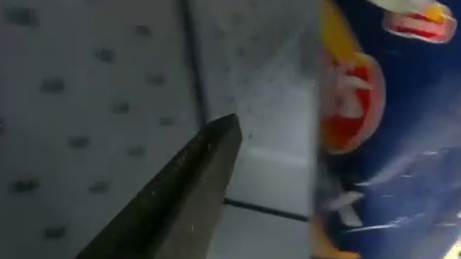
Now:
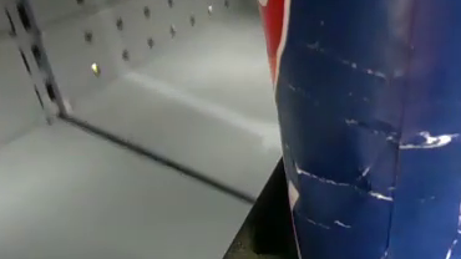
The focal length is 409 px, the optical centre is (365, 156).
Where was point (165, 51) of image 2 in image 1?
[268, 124]
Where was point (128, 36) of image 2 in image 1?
[250, 120]
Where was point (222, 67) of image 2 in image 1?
hidden
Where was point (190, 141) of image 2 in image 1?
hidden
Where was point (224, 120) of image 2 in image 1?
hidden
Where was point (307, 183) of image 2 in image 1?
on the gripper
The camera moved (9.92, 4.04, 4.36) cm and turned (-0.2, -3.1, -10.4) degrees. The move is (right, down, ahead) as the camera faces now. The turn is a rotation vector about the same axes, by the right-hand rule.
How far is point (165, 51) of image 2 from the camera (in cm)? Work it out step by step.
Match in image 1: (268, 124)
Lens distortion: small
Corrected for the turn = (268, 124) rotated by (0.2, 3.1, 10.4) degrees = (298, 108)
Parallax in x = 298 - 165 = 133 px
Pixels from centre = 298 - 365 = -67 px
Depth = (focal length * move right - pixels from centre * move ahead) / parallax = (409 * 9.92 - (-67) * 4.36) / 133 = (4057.28 - (-292.12)) / 133 = 4349.4 / 133 = 32.7 cm
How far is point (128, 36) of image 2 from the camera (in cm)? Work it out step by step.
Match in image 1: (250, 120)
Lens distortion: small
Corrected for the turn = (250, 120) rotated by (0.2, 3.1, 10.4) degrees = (282, 101)
Parallax in x = 282 - 128 = 154 px
Pixels from centre = 282 - 365 = -83 px
Depth = (focal length * move right - pixels from centre * move ahead) / parallax = (409 * 9.92 - (-83) * 4.36) / 154 = (4057.28 - (-361.88)) / 154 = 4419.16 / 154 = 28.7 cm
